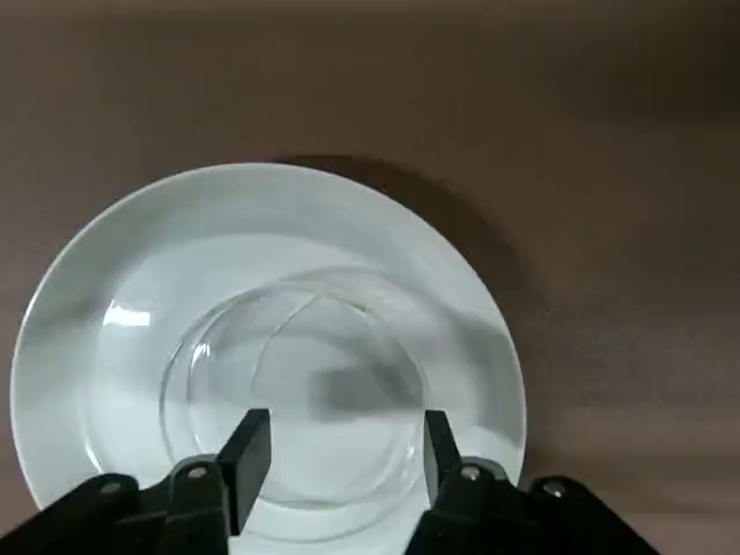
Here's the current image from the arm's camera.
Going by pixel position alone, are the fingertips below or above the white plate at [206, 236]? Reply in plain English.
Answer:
The fingertips appear below the white plate at [206, 236] in the picture.
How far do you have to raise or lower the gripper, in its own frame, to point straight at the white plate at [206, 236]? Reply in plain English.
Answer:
Go 6.6 cm up.
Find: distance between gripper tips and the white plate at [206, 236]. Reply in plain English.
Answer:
About 8.6 cm straight-line.
